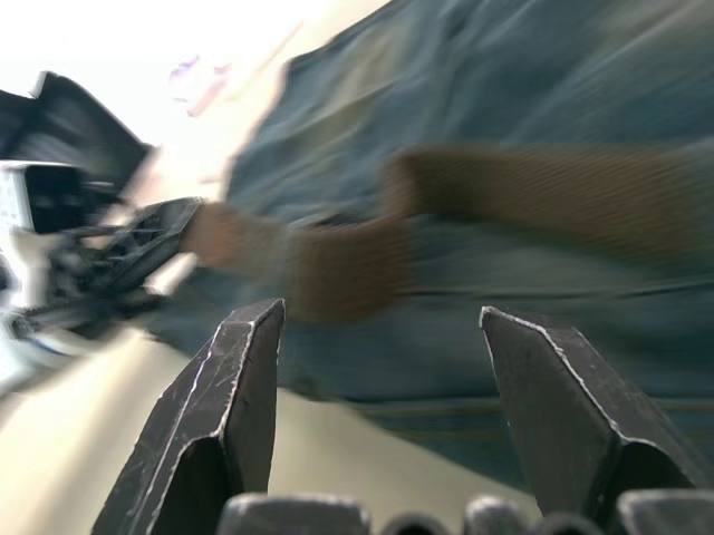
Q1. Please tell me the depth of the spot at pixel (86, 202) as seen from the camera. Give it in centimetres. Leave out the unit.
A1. 26.9

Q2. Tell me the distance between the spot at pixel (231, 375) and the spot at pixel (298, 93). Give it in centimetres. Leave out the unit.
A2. 43.9

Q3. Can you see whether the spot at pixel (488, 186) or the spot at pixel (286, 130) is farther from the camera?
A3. spot at pixel (286, 130)

